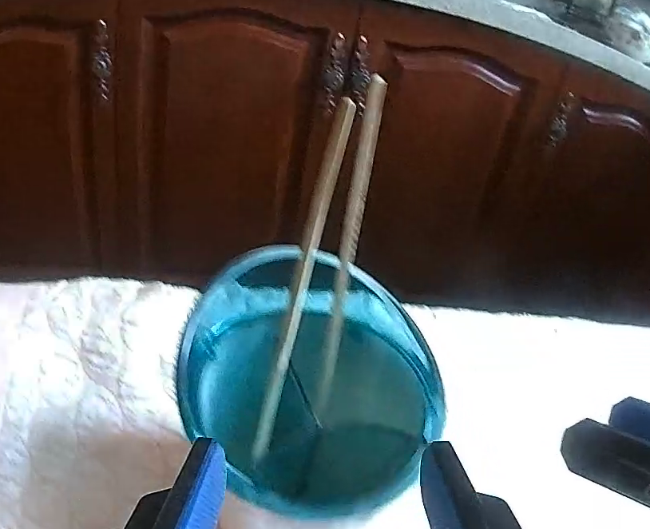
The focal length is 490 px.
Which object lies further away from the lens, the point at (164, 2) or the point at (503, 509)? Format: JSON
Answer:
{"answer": "point at (164, 2)"}
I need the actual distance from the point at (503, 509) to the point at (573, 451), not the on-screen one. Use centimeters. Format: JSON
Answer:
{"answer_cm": 7.0}
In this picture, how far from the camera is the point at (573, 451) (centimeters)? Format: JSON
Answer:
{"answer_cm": 13.8}
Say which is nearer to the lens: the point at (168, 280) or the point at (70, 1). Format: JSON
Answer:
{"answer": "point at (70, 1)"}
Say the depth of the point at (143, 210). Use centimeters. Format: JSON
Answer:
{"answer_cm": 92.7}
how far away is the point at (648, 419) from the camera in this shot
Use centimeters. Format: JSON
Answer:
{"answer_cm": 15.2}
